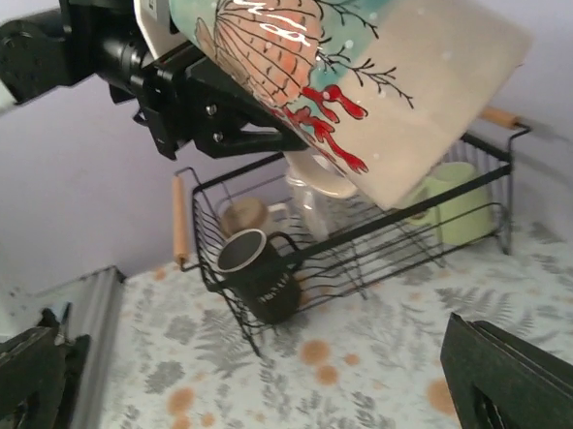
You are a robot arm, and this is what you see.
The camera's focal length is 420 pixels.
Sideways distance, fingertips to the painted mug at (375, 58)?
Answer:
Right by 1.6 inches
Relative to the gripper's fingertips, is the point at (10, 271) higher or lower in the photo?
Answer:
Higher
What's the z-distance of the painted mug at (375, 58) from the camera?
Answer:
5.8 inches
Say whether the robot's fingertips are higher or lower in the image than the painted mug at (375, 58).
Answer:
Lower
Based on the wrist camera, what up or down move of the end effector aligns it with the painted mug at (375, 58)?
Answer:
Up by 2.1 inches
